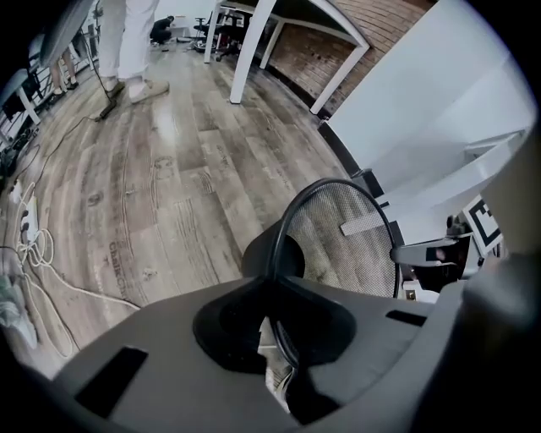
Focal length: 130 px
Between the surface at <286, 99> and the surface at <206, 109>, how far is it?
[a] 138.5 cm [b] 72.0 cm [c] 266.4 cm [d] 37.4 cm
[b]
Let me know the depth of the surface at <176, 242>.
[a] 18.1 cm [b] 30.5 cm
[b]
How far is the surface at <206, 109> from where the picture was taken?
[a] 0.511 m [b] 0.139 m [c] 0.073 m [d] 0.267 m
[a]
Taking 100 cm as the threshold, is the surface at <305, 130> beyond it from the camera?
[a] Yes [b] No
[b]
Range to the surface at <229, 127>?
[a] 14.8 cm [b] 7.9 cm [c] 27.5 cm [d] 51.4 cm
[d]
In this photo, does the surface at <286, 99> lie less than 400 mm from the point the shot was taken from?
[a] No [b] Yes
[a]
